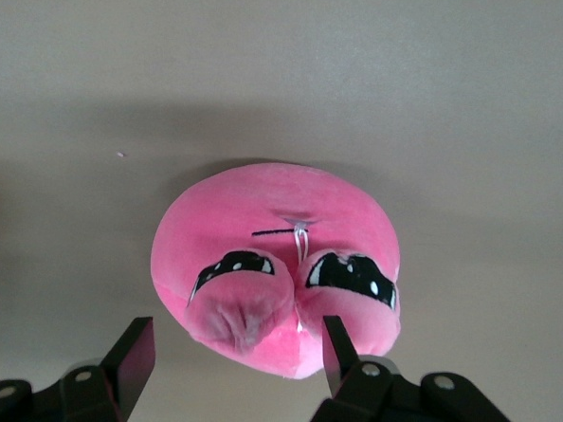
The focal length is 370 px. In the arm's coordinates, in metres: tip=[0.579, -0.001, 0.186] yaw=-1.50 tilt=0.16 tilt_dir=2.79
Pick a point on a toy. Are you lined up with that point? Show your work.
Toy: at (266, 248)
Spot straight below the gripper: (238, 325)
Offset right in the image ≈ 0.010 m
Offset up in the image ≈ 0.014 m
Image right, in the arm's axes = (cos(yaw), sin(yaw)) = (cos(-1.50), sin(-1.50)) = (0.071, -0.997)
Image up, in the arm's axes = (-sin(yaw), cos(yaw)) = (0.997, 0.071)
Move = offset right × image right + offset up × image up = 0.010 × (0.071, -0.997) + 0.014 × (0.997, 0.071) = (0.015, -0.009) m
Goal = tip + move = (0.579, -0.001) + (0.015, -0.009) = (0.594, -0.010) m
Distance to move = √(0.015² + (-0.009)²) = 0.017 m
Lined up (within 0.02 m)? 0.017 < 0.02, so yes
